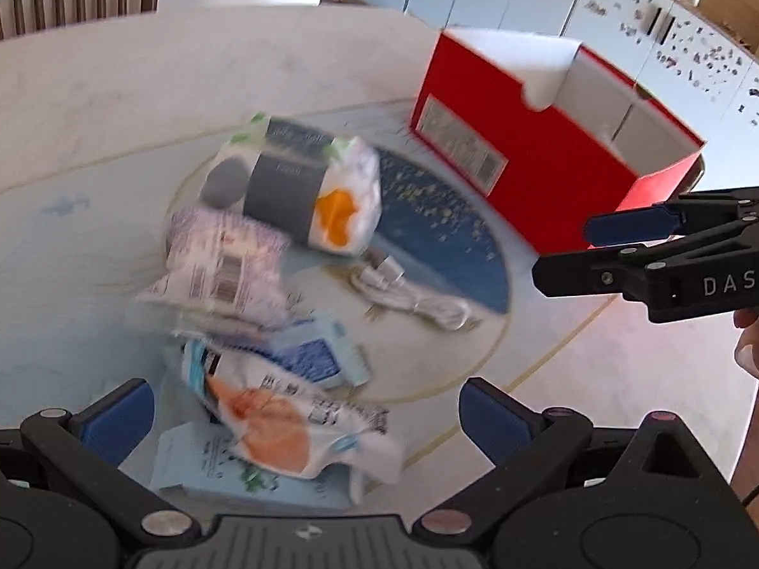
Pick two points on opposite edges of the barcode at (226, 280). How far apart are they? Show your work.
Physical size ≈ 2.3 cm
Opposite edges: (223, 301), (231, 255)
Size in pixels = sqrt((231 - 223)^2 + (301 - 255)^2) = 47 px
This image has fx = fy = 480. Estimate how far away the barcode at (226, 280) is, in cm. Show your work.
Depth = focal length * physical size / size in pixels = 480 * 2.3 / 47 = 23.5 cm
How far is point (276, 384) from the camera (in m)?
0.207
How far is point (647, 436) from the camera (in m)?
0.071
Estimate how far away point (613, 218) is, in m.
0.209
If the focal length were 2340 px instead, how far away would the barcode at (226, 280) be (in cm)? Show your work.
Depth = focal length * physical size / size in pixels = 2340 * 2.3 / 47 = 114.5 cm
